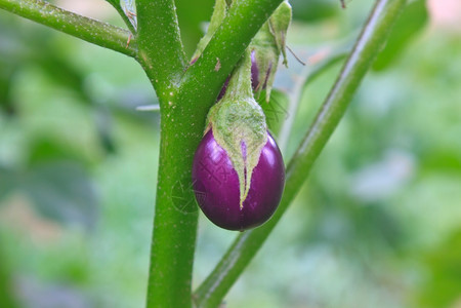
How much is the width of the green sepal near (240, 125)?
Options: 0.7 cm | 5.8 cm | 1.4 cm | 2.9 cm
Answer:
2.9 cm
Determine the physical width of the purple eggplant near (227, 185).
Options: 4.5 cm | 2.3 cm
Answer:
4.5 cm
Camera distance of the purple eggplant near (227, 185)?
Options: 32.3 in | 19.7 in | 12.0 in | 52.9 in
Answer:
19.7 in
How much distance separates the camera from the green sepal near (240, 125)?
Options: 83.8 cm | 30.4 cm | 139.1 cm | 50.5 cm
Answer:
50.5 cm
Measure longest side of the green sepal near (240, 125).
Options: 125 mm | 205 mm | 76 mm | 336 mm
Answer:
76 mm
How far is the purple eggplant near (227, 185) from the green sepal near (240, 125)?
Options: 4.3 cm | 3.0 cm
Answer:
3.0 cm
